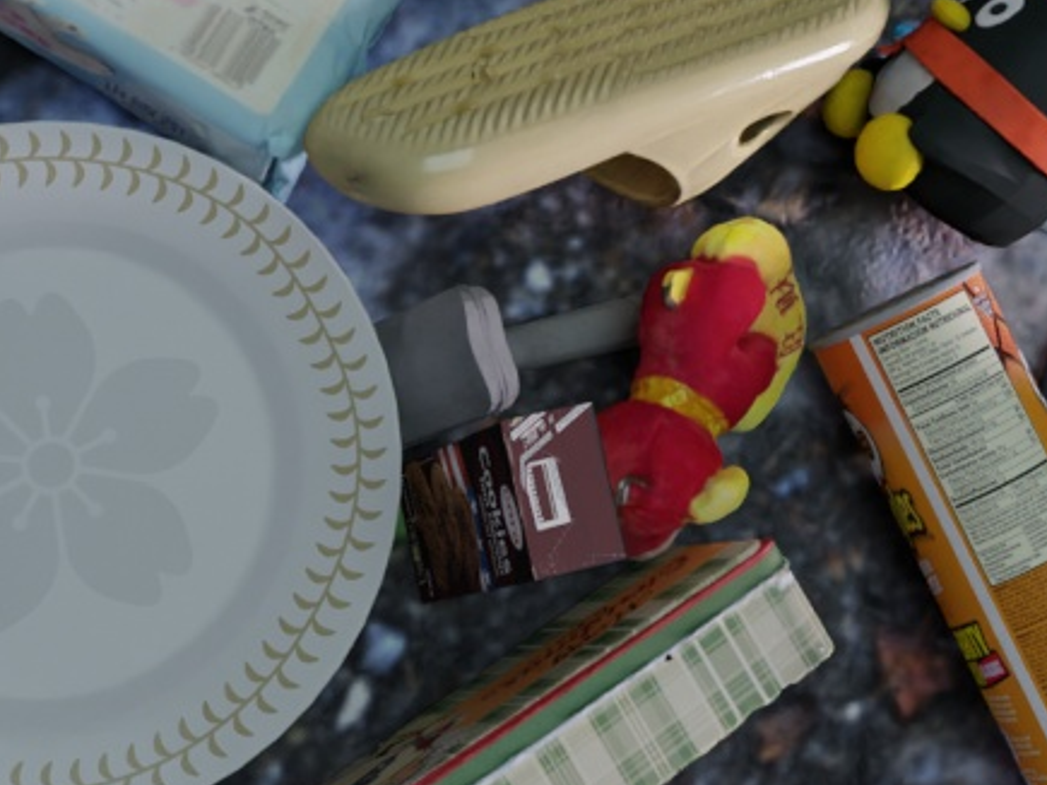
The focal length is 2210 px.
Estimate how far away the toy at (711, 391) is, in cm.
82.4
